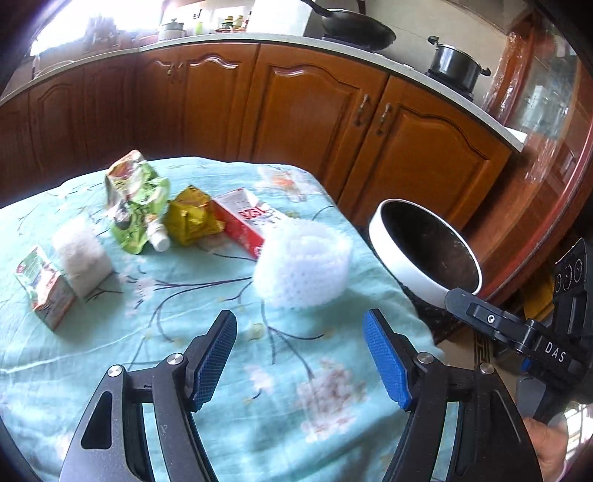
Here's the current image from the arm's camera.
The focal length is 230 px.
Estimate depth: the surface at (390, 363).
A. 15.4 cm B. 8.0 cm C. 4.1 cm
B. 8.0 cm
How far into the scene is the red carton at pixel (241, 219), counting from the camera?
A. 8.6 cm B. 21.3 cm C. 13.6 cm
B. 21.3 cm
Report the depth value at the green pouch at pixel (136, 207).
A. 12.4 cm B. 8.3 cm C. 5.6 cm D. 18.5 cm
D. 18.5 cm
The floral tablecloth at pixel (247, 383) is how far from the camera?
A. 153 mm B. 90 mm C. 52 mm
A. 153 mm
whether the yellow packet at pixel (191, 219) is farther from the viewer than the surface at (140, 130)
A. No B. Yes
A. No
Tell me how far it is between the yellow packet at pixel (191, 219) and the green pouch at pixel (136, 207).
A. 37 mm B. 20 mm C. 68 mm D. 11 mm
C. 68 mm
